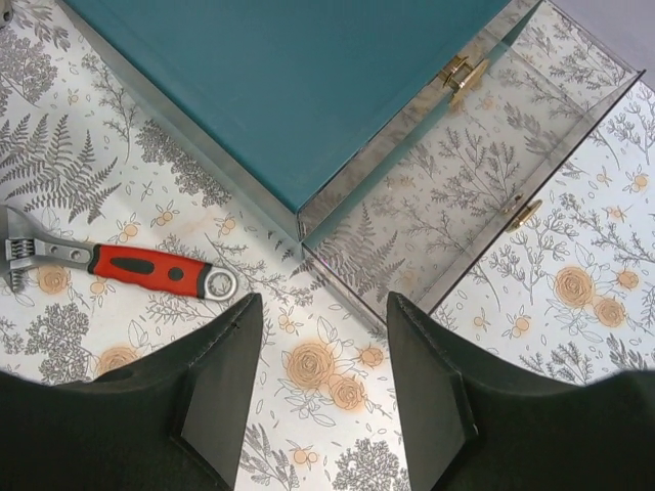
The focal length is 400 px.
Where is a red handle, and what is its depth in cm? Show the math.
Position in the image: (154, 270)
Edge pixels: (93, 256), (202, 281)
Size in pixels = sqrt((202 - 93)**2 + (281 - 256)**2) = 112 px
True size ~ 10.1 cm
Depth = focal length * true size / size in pixels = 400 * 10.1 / 112 = 36.1 cm
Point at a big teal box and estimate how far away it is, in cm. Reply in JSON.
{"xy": [285, 94], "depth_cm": 23.9}
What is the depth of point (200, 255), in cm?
38.0
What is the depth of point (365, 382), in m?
0.363
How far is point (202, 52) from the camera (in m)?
0.243
